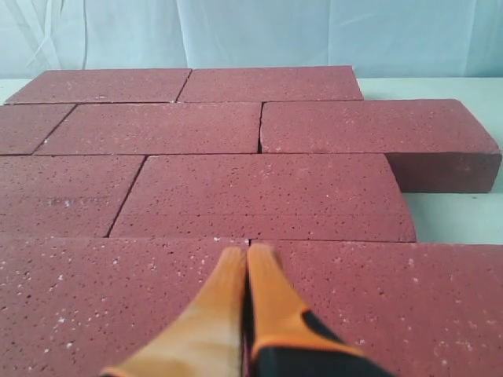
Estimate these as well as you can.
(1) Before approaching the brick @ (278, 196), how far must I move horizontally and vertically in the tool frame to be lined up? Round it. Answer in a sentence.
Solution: In gripper coordinates, pointing the fingers straight at the brick @ (278, 196) calls for a shift of 3 cm right and 6 cm down.
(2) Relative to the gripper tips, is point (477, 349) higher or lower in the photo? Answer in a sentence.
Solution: Point (477, 349) is lower in the photo.
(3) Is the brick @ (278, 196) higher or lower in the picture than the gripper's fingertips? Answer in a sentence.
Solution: The brick @ (278, 196) is higher in the picture.
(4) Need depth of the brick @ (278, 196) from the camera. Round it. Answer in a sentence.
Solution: Along the camera's viewing axis, the brick @ (278, 196) is 33 cm out.
